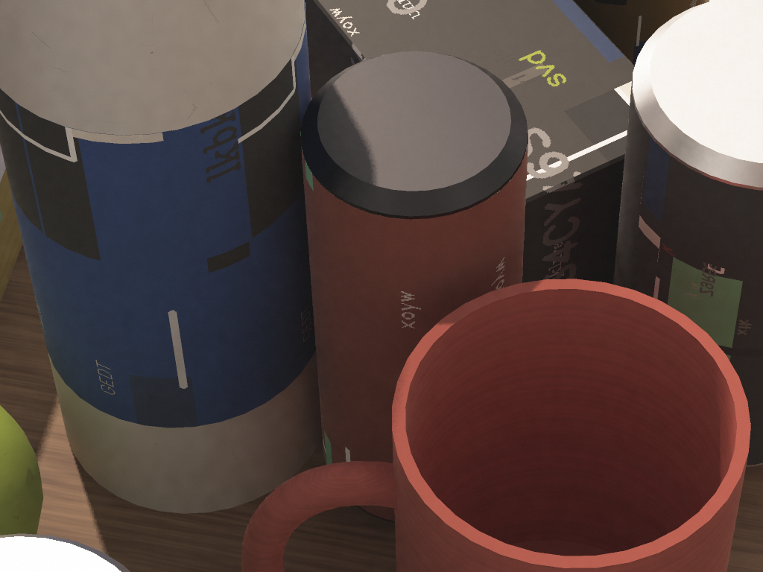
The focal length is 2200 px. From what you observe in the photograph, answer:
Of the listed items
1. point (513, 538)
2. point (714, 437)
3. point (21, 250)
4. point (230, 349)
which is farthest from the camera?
point (21, 250)

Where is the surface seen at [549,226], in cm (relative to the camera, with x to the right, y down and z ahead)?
(4.5, -1.6, 59.0)

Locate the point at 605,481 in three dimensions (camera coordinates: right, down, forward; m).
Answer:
(0.057, 0.050, 0.562)

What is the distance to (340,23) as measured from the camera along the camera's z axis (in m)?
0.621

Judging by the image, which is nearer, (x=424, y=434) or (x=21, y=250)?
(x=424, y=434)

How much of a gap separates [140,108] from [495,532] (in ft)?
0.548

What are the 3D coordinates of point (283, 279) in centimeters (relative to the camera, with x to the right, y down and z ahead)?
(-2.4, -0.2, 54.7)

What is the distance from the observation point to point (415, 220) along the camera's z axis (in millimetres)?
496

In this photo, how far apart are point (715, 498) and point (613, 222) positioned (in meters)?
0.150

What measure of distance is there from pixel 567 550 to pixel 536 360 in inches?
3.15

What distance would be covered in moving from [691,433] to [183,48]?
0.502 ft

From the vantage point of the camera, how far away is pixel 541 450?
0.556 meters

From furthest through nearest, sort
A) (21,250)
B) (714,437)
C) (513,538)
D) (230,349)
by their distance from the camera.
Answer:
1. (21,250)
2. (513,538)
3. (230,349)
4. (714,437)

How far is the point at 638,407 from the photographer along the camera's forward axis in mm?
532

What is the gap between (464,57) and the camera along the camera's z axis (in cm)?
61.1

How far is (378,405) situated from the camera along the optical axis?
1.816 ft

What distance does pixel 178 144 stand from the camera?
49.0cm

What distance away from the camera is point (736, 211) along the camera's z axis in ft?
1.714

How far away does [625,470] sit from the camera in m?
0.554

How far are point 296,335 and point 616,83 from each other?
0.381 feet

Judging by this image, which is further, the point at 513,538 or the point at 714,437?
the point at 513,538

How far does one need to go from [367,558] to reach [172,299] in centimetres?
10.4

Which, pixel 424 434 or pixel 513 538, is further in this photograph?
pixel 513 538
